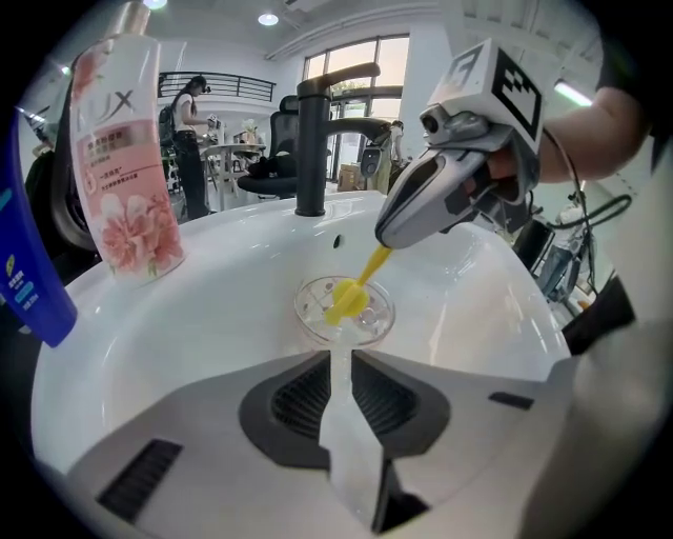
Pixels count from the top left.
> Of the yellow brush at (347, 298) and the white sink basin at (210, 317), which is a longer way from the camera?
yellow brush
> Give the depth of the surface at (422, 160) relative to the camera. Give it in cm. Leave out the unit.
13.3
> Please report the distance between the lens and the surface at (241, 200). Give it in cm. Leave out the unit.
196.4
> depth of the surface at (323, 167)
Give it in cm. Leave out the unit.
18.7
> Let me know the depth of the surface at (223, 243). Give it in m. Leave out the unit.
0.132
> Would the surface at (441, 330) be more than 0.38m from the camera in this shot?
no
